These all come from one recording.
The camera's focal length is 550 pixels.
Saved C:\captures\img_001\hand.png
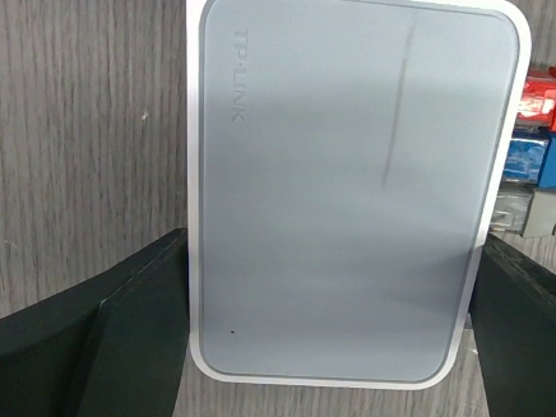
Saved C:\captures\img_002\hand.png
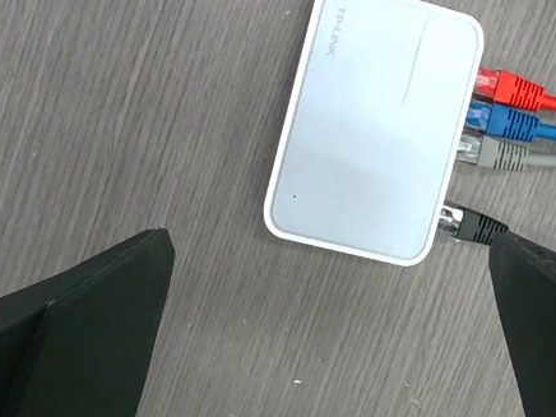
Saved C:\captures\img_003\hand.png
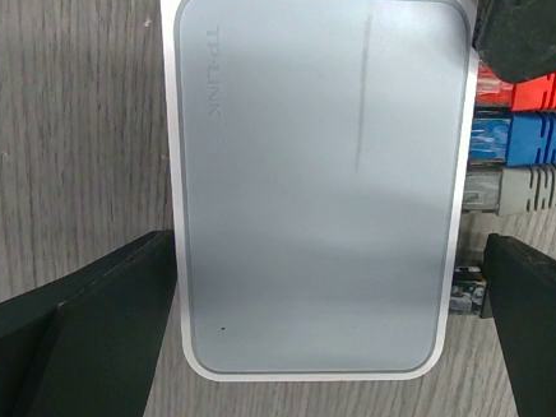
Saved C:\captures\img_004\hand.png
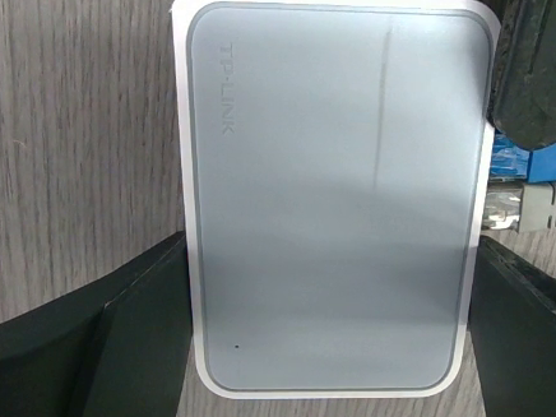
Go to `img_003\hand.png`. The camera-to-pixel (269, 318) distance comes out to 0.144 metres.
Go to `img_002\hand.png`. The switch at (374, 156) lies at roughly 0.213 metres from the camera.
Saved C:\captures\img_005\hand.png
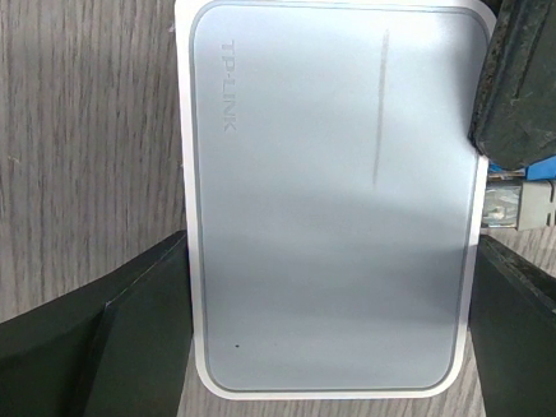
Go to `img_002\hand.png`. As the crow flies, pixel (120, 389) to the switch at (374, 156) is 0.129 metres.
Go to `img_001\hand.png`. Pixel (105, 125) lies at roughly 0.152 metres from the camera.
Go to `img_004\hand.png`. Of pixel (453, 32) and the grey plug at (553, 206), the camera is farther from the grey plug at (553, 206).
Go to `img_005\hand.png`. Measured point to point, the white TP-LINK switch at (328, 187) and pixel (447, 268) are 0.036 metres apart.
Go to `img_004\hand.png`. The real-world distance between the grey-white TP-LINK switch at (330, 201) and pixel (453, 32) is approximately 0.045 metres.
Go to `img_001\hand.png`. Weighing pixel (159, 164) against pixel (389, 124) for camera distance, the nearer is pixel (389, 124).
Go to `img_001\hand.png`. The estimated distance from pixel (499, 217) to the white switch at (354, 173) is 0.041 metres.
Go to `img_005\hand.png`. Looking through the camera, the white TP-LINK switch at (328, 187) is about 0.124 metres away.
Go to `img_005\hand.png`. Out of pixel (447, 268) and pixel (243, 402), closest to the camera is pixel (447, 268).
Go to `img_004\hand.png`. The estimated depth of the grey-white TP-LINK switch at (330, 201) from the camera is 0.125 metres.
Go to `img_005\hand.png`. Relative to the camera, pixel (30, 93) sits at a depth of 0.141 metres.
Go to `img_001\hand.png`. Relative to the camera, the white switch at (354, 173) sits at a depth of 0.121 metres.
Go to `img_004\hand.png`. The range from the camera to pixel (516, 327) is 0.100 metres.
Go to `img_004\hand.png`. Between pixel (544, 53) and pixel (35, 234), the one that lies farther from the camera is pixel (35, 234).
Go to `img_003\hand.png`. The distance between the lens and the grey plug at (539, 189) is 0.135 metres.
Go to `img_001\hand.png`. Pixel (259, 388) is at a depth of 0.177 metres.
